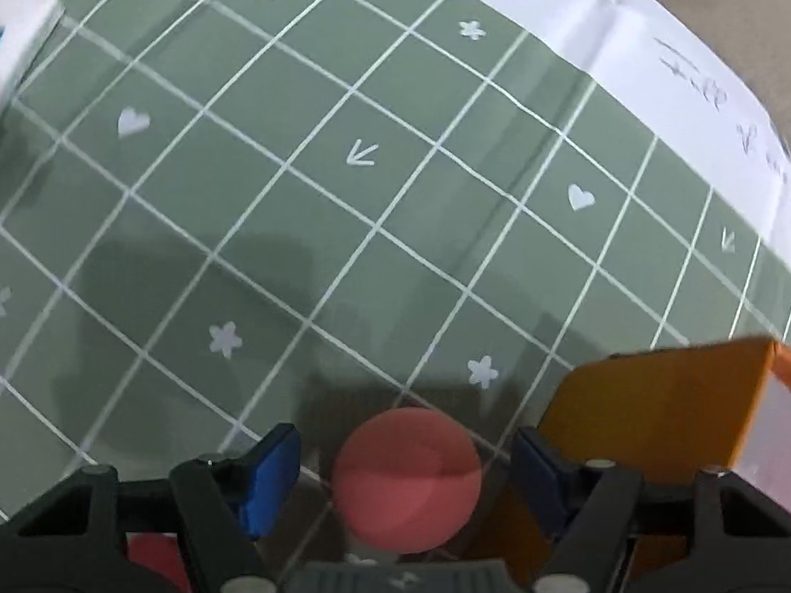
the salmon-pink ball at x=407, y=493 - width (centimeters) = 5.2
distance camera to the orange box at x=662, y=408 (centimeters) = 14.4
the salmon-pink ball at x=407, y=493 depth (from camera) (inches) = 6.2
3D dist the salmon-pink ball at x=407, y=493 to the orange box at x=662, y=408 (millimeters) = 82
